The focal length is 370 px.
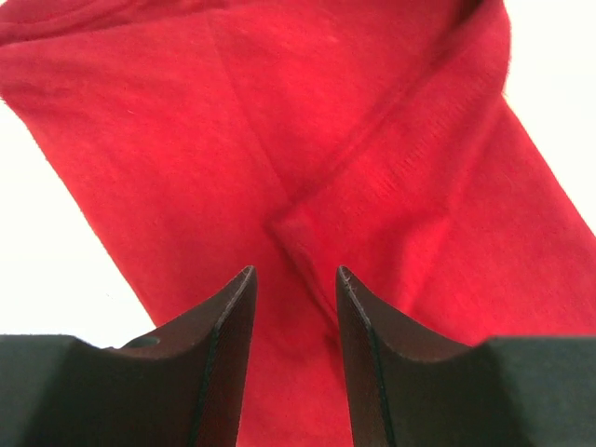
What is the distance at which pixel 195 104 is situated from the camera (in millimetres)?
188

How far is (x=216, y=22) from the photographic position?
0.599 feet

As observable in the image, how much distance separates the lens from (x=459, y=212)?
0.186m

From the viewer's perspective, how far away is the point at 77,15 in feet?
0.614

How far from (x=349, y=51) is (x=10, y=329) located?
247mm

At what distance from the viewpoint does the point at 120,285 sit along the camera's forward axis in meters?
0.209

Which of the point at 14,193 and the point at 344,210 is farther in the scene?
the point at 14,193

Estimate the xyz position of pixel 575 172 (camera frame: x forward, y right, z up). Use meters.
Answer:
(0.188, 0.144, 0.029)

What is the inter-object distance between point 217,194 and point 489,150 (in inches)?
5.53

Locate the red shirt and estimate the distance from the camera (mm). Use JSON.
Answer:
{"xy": [307, 112], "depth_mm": 185}

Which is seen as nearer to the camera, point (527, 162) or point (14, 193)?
point (527, 162)

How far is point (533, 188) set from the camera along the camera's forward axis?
0.604ft

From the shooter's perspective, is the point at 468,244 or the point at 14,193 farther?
the point at 14,193

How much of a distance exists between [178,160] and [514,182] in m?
0.173

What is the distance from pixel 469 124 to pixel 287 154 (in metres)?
0.092

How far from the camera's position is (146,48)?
7.26 inches

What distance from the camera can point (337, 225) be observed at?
0.186 m

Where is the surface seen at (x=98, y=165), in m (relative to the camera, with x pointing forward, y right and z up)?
(0.193, -0.106, 0.033)
